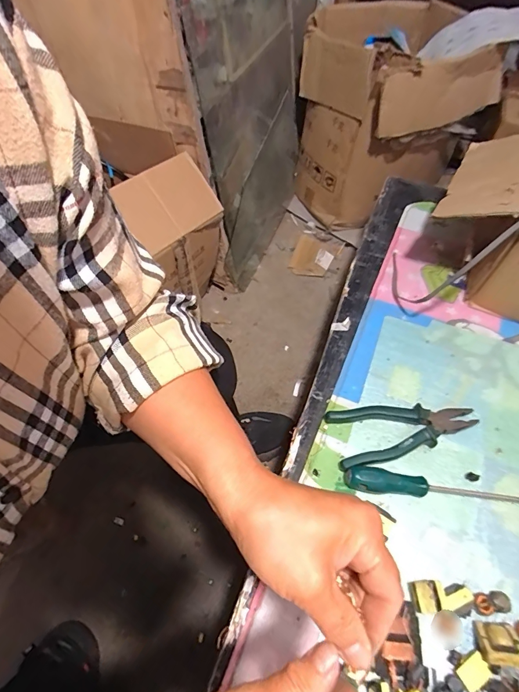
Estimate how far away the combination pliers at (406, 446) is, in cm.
50.2
